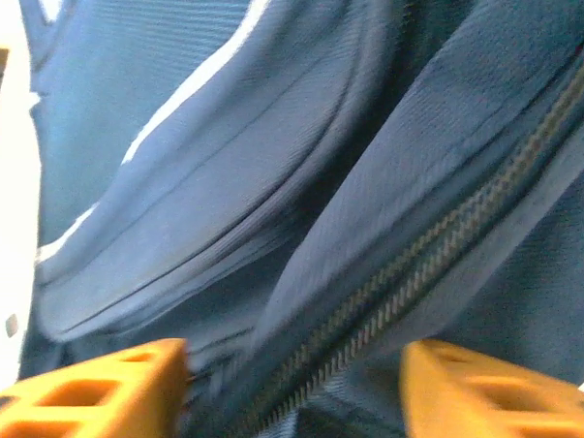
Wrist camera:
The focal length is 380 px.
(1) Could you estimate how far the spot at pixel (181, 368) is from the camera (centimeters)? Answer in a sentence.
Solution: The spot at pixel (181, 368) sits about 9 centimetres away.
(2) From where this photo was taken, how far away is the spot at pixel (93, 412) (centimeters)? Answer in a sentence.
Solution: The depth is 6 centimetres.
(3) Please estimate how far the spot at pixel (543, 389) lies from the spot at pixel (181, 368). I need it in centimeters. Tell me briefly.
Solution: 8 centimetres or so.
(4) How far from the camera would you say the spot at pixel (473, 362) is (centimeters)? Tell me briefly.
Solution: Looks like 8 centimetres.
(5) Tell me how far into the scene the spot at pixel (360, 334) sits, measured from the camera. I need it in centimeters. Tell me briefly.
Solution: Roughly 8 centimetres from the viewpoint.
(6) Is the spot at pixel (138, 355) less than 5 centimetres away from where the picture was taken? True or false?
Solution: False.
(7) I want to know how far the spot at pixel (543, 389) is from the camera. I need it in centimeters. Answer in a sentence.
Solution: The spot at pixel (543, 389) sits about 7 centimetres away.
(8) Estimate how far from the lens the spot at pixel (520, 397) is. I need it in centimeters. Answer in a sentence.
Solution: It's roughly 7 centimetres from the lens.
